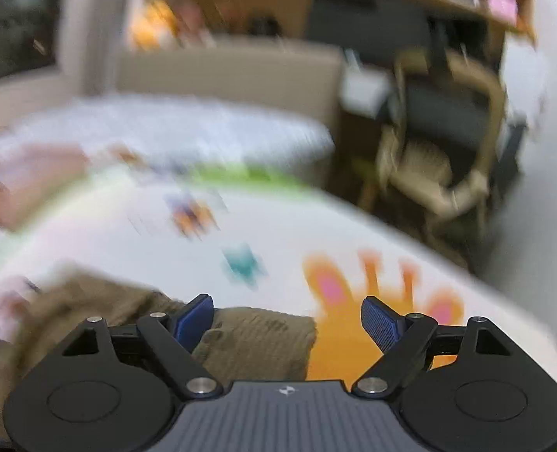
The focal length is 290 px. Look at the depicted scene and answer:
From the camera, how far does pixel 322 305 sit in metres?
0.269

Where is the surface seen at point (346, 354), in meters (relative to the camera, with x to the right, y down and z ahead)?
(0.057, 0.108, 0.223)

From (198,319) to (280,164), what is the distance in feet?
2.241

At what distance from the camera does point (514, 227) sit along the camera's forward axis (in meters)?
0.971

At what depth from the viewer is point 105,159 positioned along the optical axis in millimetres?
554

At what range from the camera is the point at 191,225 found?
1.148 feet

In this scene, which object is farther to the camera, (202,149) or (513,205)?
(513,205)

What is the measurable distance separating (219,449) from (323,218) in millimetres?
362

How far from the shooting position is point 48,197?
36.1 cm

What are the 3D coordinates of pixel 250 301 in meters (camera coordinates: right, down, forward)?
(-0.026, 0.071, 0.265)

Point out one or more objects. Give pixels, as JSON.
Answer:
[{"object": "garment", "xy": [252, 338]}]

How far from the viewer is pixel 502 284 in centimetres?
95.0

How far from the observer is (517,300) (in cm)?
78.7

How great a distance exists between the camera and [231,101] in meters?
1.298

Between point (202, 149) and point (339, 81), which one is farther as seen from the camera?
point (339, 81)

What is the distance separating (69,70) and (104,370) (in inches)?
111.36

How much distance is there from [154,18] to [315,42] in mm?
1106
